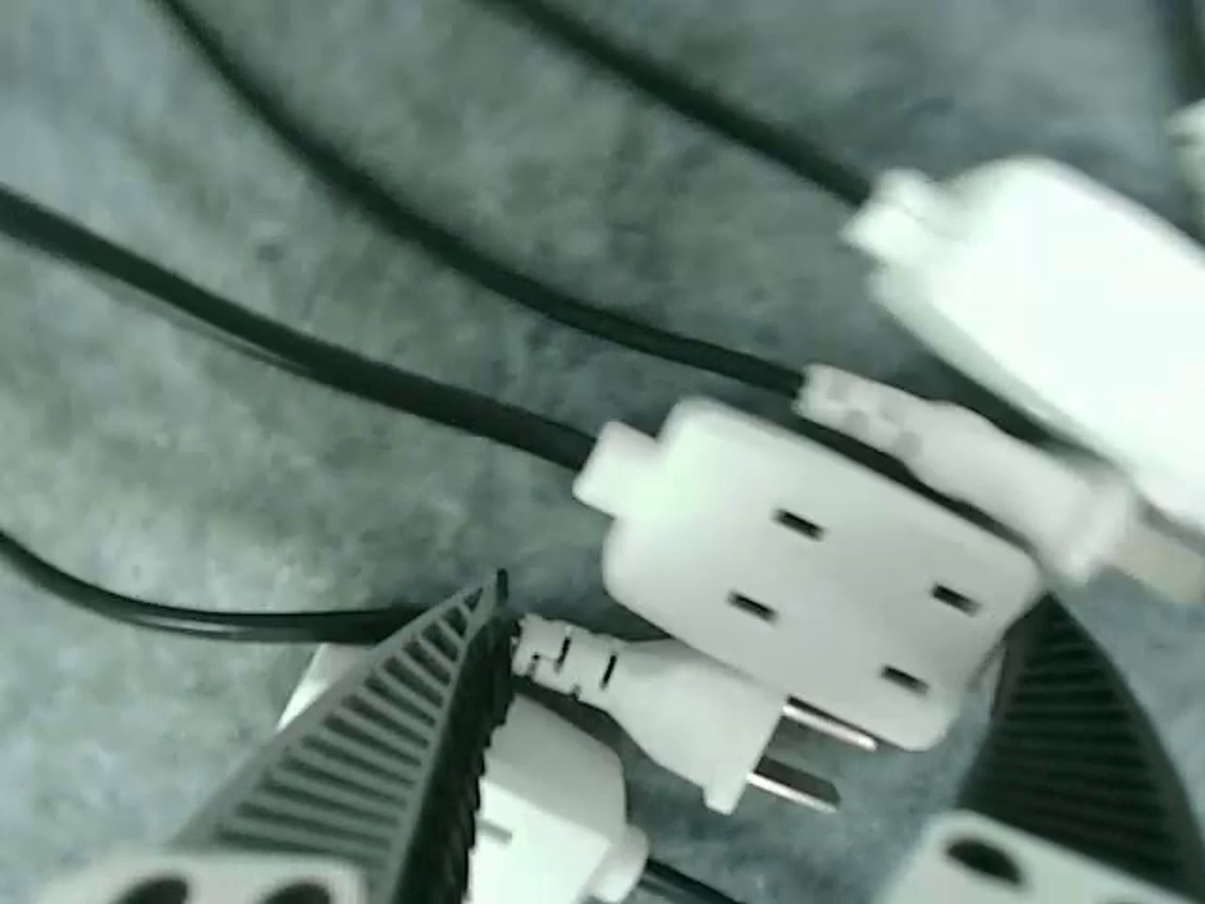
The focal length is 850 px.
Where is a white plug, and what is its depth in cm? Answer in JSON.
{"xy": [690, 707], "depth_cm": 11.6}
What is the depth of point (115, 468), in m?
0.122
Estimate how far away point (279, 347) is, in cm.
10.1
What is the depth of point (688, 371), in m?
0.118
